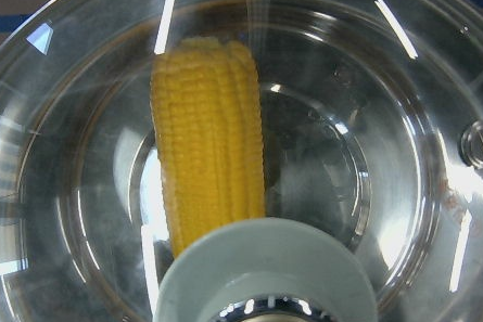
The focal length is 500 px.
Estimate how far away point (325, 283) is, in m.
0.16
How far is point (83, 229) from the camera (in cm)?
26.8
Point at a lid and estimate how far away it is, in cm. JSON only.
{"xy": [418, 145], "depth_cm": 25.7}
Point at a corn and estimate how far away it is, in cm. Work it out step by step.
Location: (203, 91)
Edge pixels: (158, 150), (262, 139)
Size in the image = sqrt((262 - 158)^2 + (150 - 139)^2) = 105 px
Physical size: about 4.8 cm
Depth = focal length * physical size / size in the image = 500 * 4.8 / 105 = 22.9 cm
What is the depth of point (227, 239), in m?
0.16
